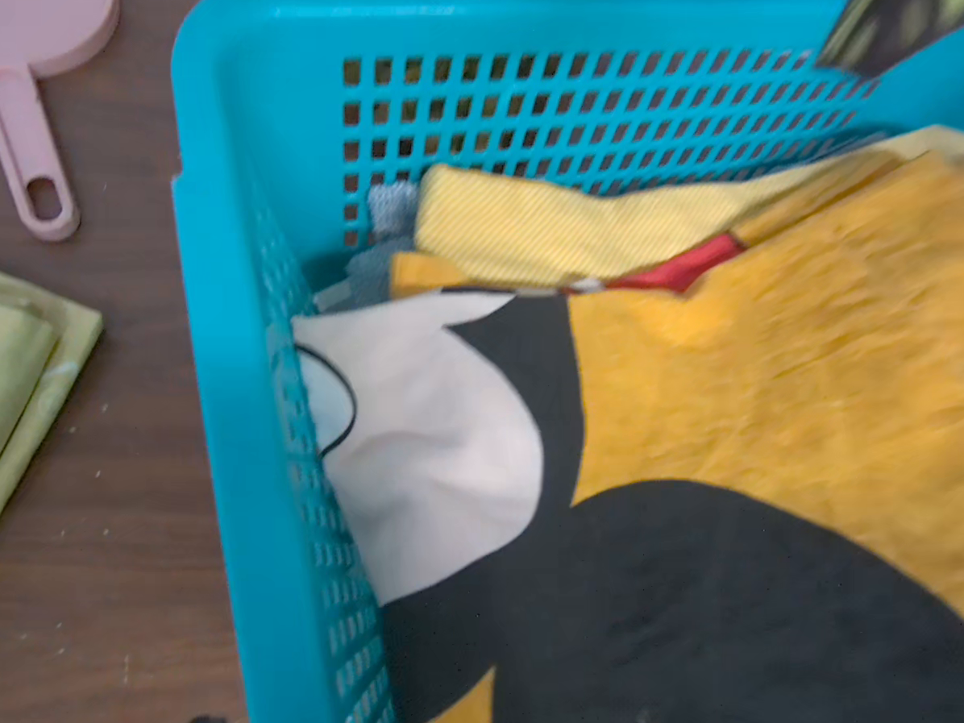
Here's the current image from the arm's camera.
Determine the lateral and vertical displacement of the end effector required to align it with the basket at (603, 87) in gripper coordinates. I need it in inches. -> 2.6 inches right, then 3.7 inches up.
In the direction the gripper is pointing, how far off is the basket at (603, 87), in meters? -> 0.168 meters forward.
